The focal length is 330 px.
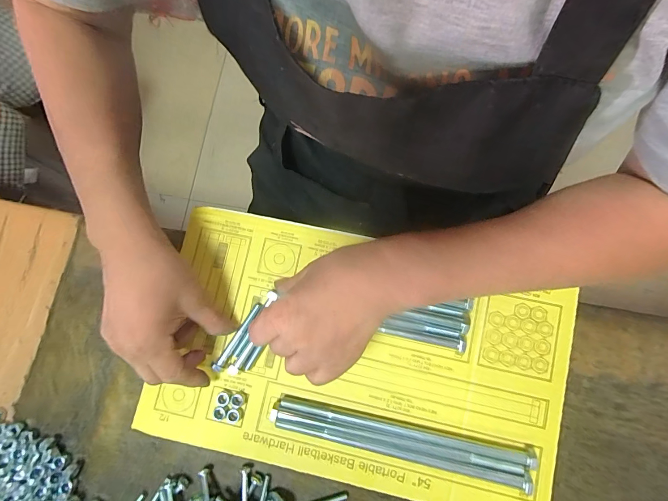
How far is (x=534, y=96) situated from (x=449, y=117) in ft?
0.127

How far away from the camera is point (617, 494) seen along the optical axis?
271mm

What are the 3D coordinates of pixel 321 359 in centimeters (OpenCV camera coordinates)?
(-0.9, 7.8, 23.8)

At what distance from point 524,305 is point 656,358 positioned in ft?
0.368

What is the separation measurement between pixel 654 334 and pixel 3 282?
59.8cm

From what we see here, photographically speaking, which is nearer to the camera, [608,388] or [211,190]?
[608,388]

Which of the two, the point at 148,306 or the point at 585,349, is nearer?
the point at 148,306

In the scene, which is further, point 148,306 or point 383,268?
point 148,306

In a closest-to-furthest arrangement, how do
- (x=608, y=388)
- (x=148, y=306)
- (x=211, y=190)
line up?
(x=148, y=306) → (x=608, y=388) → (x=211, y=190)

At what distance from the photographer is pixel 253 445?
0.298m

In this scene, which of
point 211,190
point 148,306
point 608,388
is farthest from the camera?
point 211,190

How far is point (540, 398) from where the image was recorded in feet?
0.956

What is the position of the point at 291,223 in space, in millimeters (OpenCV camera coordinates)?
(-42, -27, 328)

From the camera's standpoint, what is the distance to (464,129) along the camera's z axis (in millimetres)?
180

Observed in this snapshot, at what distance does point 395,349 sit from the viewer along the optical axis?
31.0 centimetres

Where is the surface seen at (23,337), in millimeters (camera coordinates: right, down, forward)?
(-290, 82, 312)

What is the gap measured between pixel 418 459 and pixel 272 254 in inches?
8.67

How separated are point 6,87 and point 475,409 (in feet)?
3.341

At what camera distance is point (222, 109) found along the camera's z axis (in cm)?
110.2

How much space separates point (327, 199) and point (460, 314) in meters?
0.170

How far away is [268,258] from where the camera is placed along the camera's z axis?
32.5 centimetres

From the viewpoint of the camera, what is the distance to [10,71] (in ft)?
2.291

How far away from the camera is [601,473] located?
0.275 meters
